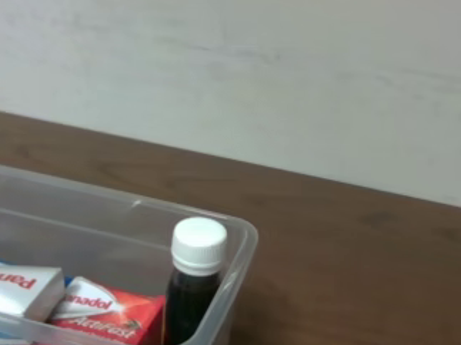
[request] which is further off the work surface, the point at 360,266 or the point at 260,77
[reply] the point at 260,77
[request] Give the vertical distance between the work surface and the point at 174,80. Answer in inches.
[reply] roughly 3.8 in
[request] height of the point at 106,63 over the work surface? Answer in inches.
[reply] roughly 4.1 in
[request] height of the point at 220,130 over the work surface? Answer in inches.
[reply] roughly 1.6 in
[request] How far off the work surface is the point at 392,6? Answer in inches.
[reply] roughly 8.7 in
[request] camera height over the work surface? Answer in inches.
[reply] roughly 9.8 in
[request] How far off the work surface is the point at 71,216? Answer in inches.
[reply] roughly 2.9 in
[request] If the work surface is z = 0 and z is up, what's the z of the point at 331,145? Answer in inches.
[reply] roughly 1.9 in
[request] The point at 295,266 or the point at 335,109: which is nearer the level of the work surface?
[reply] the point at 295,266
